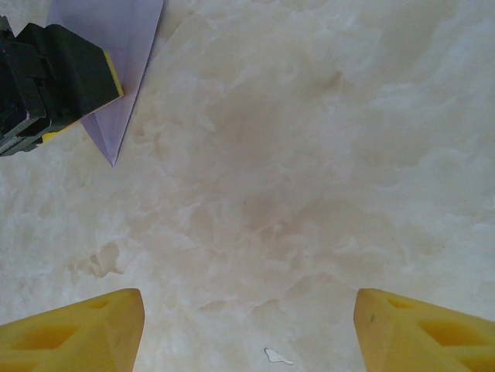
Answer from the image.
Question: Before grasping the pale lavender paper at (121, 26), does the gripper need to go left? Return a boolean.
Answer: true

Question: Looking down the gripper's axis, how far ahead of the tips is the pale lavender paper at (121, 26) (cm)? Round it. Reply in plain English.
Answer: Counting only the direction the gripper points, the pale lavender paper at (121, 26) is ahead of the jaw tips by 24 cm.

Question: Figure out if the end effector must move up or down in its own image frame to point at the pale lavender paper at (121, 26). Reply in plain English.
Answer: In the camera picture, the vertical way to aim at the pale lavender paper at (121, 26) is up.

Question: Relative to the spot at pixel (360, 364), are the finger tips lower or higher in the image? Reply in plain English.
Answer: In the image, the finger tips appear higher than the spot at pixel (360, 364).

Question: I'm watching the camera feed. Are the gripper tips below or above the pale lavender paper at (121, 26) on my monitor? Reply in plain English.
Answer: In the photo, the gripper tips are below the pale lavender paper at (121, 26).

